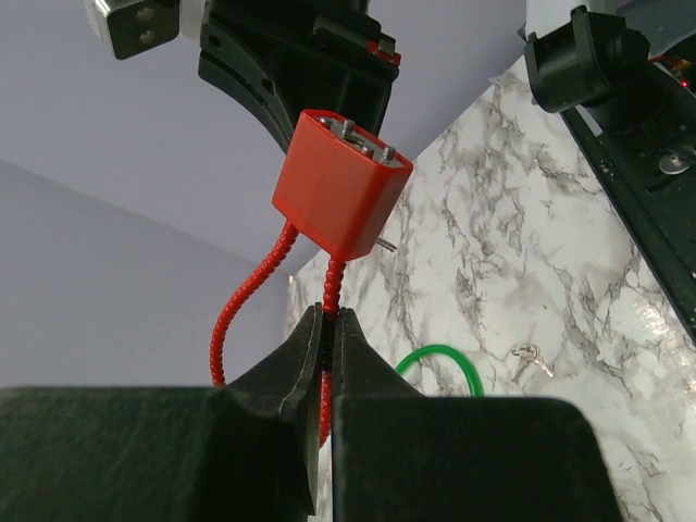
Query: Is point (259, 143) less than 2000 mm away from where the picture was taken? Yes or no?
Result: yes
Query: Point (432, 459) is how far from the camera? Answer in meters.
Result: 0.030 m
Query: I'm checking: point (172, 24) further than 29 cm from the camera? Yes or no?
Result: no
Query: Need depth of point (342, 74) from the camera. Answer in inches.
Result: 8.8 in
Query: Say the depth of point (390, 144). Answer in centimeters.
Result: 82.8 cm
